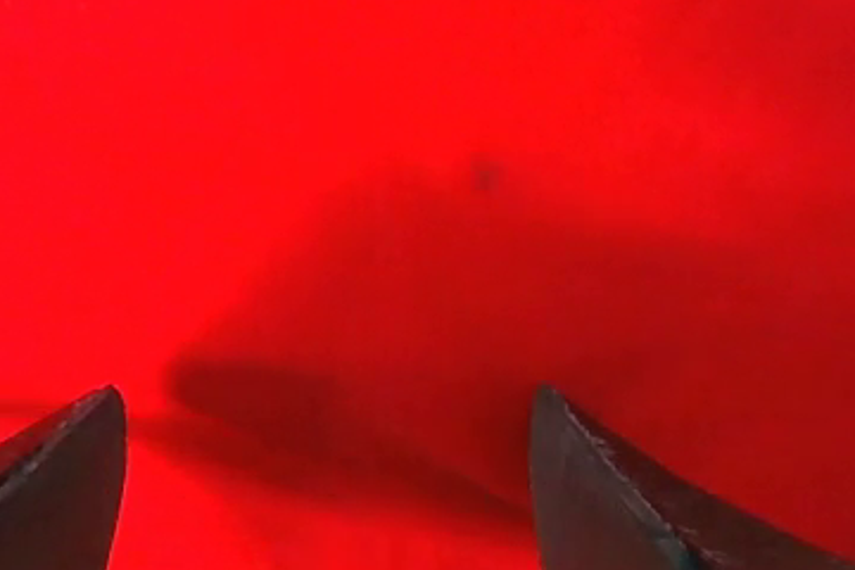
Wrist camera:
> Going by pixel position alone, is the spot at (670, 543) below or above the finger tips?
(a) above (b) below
(b)
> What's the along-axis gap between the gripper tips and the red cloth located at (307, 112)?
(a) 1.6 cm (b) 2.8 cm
(b)
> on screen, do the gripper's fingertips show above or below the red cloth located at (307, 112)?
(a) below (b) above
(a)
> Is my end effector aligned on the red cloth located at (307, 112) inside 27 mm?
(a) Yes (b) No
(b)
